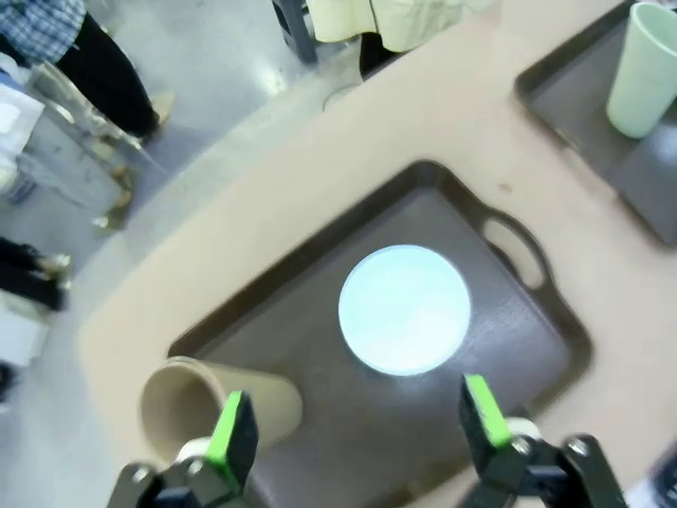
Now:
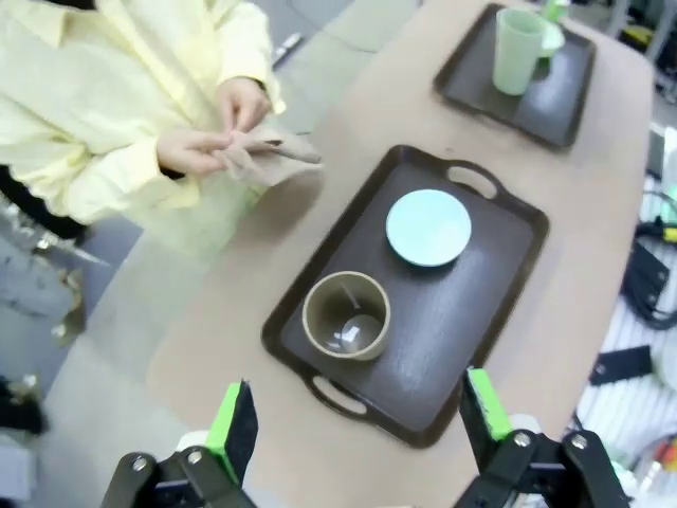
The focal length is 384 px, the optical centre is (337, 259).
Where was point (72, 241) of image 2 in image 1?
[139, 140]
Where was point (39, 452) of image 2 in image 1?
[52, 327]
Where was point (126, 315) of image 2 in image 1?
[165, 228]
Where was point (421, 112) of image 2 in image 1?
[487, 118]
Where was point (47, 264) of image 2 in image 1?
[110, 155]
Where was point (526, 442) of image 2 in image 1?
on the gripper
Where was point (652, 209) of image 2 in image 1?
out of view
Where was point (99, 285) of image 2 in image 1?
[151, 189]
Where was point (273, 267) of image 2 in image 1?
[216, 272]
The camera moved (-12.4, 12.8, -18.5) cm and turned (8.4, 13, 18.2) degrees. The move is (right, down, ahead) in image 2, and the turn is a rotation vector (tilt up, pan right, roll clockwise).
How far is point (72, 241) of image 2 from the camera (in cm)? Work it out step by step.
In image 1: (139, 140)
Lens distortion: too large to triangulate
Depth ≈ 184.8 cm
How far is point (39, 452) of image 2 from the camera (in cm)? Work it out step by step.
In image 1: (52, 327)
Lens distortion: too large to triangulate
Depth ≈ 140.3 cm
